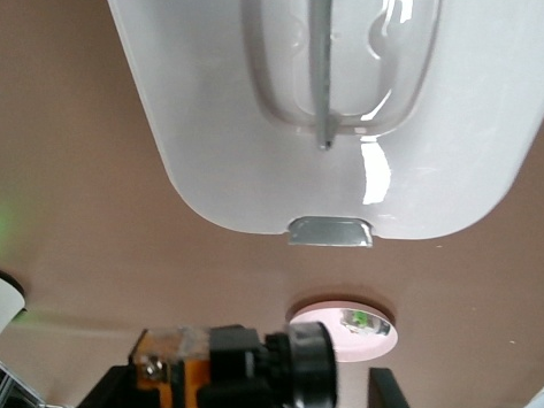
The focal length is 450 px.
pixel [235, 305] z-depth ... 28.4 inches
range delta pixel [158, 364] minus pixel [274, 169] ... -6.3 inches
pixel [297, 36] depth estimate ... 9.2 inches
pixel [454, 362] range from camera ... 31.0 inches
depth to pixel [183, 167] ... 12.2 inches
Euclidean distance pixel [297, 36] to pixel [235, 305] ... 21.8 inches
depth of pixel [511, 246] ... 21.7 inches
